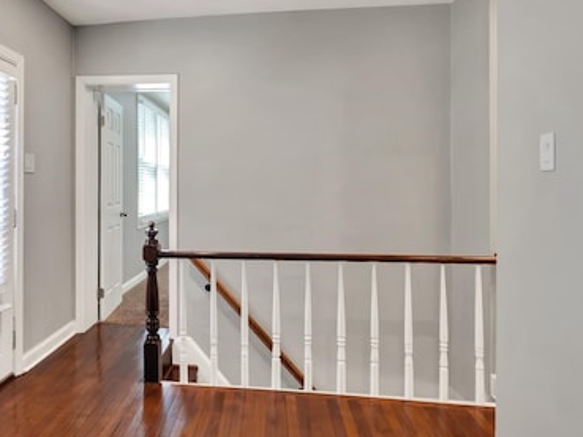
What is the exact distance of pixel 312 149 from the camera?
132 inches

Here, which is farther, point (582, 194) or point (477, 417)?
point (477, 417)

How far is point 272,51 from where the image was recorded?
3.28 metres

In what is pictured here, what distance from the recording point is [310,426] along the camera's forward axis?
2.26 m

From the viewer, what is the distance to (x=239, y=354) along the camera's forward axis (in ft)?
11.3

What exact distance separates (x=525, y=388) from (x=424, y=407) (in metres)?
0.90

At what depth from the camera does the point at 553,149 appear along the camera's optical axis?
5.06ft

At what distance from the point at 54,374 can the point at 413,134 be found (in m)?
2.91

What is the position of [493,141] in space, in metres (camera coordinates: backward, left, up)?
(-2.84, -1.14, 0.46)

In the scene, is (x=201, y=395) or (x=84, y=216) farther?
(x=84, y=216)

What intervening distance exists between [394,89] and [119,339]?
2.77 m

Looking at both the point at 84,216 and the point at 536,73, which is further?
the point at 84,216

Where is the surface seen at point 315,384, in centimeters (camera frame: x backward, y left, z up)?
(-347, -14, -122)

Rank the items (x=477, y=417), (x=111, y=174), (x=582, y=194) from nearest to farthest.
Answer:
(x=582, y=194) → (x=477, y=417) → (x=111, y=174)

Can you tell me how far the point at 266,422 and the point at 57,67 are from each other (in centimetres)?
273

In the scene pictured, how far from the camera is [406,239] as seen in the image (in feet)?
11.2

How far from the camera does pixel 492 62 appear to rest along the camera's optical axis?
2.82m

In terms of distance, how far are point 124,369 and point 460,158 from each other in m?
2.63

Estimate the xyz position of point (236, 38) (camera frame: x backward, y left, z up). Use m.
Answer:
(-3.26, 0.43, 1.37)

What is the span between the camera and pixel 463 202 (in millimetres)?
3220

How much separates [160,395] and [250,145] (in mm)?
1820

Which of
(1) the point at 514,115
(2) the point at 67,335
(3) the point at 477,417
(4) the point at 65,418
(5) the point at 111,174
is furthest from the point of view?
(5) the point at 111,174

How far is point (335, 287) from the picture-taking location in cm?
342
